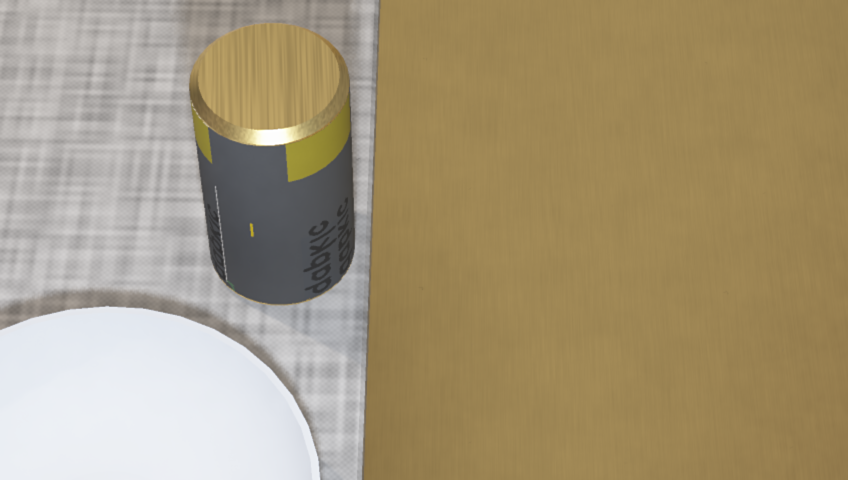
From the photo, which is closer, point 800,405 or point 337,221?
point 337,221

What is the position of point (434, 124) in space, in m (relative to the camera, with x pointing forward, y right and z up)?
(2.027, 0.010, 0.113)

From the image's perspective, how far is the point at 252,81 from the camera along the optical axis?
844 mm

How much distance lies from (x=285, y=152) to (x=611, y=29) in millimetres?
1304

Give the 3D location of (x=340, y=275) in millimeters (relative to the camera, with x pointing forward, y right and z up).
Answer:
(927, -37, -16)

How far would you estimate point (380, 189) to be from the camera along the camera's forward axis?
1979mm

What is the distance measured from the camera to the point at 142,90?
3.284ft

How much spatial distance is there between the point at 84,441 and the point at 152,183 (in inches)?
5.71

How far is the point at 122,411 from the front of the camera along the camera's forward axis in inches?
34.60

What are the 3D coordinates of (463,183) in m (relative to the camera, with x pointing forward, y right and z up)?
(1.984, 0.038, 0.054)

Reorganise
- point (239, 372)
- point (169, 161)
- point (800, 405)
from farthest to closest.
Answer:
point (800, 405) > point (169, 161) > point (239, 372)

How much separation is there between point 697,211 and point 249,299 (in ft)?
3.60

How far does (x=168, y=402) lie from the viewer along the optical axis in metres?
0.88

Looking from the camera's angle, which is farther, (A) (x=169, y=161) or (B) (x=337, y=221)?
(A) (x=169, y=161)

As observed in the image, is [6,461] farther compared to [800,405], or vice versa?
[800,405]

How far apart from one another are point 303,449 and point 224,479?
50 millimetres

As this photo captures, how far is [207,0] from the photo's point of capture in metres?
1.04

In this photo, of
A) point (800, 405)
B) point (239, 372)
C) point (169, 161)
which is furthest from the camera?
point (800, 405)

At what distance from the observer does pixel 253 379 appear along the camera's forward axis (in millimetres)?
855

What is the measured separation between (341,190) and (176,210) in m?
0.11

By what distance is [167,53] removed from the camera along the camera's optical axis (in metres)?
1.01

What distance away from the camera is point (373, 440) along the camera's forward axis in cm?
181.3

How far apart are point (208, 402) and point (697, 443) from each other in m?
1.01
